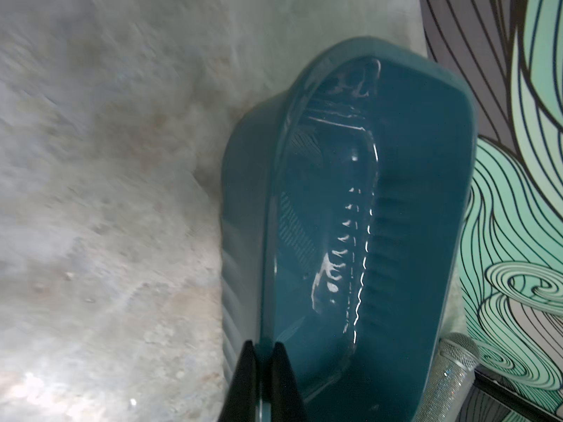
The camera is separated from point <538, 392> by 24 in.
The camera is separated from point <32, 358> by 4 in.
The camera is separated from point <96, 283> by 4 in.
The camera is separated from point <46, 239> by 3 in.
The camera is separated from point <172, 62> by 4 in.
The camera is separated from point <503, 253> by 15 in.
